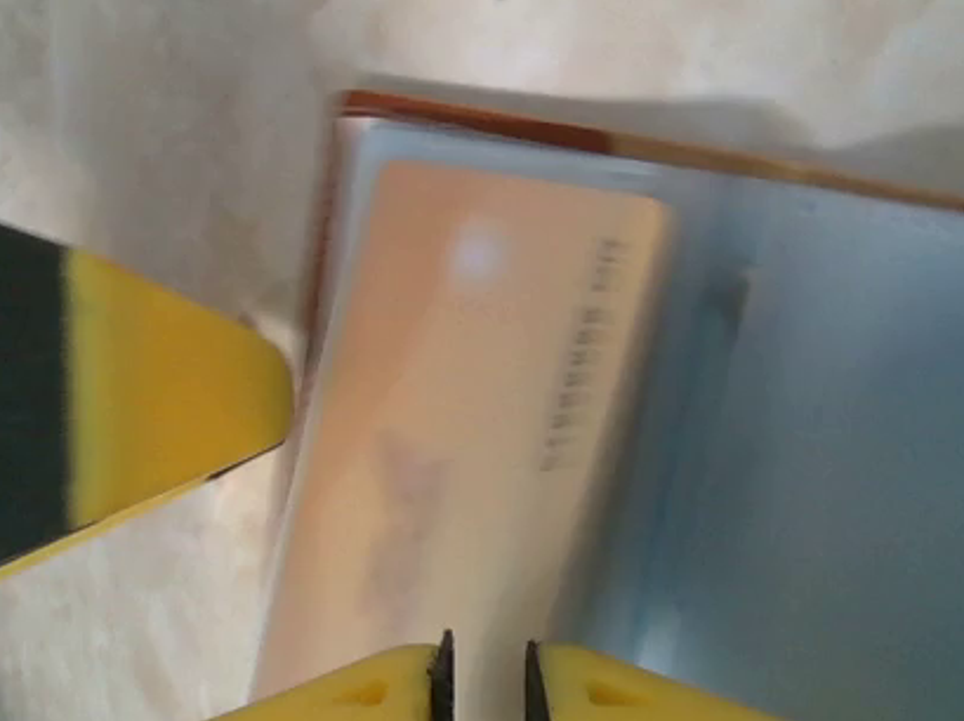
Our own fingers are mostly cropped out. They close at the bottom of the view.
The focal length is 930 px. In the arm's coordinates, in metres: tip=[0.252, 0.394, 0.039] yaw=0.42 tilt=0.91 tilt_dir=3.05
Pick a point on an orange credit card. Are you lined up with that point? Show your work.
Orange credit card: at (472, 401)
Going straight down, the gripper lands at: (663, 622)
Error right in the picture ≈ -0.018 m
Error up in the picture ≈ 0.027 m
Picture right, in the arm's axes = (cos(yaw), sin(yaw)) = (cos(0.42), sin(0.42)) = (0.913, 0.408)
Picture up, in the arm's axes = (-sin(yaw), cos(yaw)) = (-0.408, 0.913)
Move = error right × picture right + error up × picture up = -0.018 × (0.913, 0.408) + 0.027 × (-0.408, 0.913) = (-0.027, 0.017) m
Target = tip + move = (0.252, 0.394) + (-0.027, 0.017) = (0.225, 0.411) m
Distance to move = √((-0.027)² + 0.017²) = 0.032 m
Lined up (within 0.02 m)? 0.032 ≥ 0.02, so no
